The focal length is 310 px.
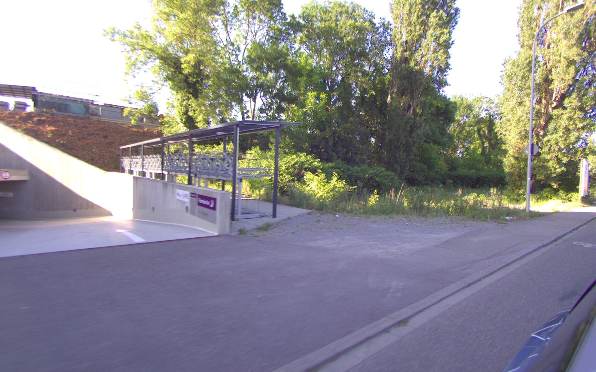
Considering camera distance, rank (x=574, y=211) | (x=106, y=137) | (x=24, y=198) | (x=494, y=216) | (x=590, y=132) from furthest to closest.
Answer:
(x=106, y=137) > (x=590, y=132) > (x=24, y=198) > (x=574, y=211) > (x=494, y=216)

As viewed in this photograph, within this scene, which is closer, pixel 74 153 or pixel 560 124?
pixel 560 124

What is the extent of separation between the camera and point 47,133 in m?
26.9

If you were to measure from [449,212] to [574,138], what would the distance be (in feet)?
53.7

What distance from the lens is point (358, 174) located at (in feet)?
92.8

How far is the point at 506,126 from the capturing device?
2665 centimetres

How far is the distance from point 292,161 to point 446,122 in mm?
39375

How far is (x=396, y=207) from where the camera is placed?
13306 mm

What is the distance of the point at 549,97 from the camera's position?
26.2m

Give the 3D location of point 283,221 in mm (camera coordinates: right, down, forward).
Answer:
(-326, 1150, 9407)

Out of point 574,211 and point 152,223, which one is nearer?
point 152,223

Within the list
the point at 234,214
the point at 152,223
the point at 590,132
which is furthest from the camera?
the point at 590,132

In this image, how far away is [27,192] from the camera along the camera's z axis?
22.0m

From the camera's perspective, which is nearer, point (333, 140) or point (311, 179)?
point (311, 179)

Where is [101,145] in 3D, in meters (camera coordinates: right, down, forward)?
(-18.35, -3.43, 29.37)

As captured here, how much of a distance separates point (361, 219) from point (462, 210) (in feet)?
24.6

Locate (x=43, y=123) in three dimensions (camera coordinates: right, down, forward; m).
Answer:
(-22.99, -5.22, 28.26)

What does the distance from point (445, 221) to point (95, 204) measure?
71.2ft

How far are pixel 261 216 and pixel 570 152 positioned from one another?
26813 mm

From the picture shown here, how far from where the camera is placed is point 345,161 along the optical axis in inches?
1184

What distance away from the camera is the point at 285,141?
87.6 ft

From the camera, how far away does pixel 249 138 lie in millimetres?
33678

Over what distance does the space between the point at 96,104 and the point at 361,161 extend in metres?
30.7
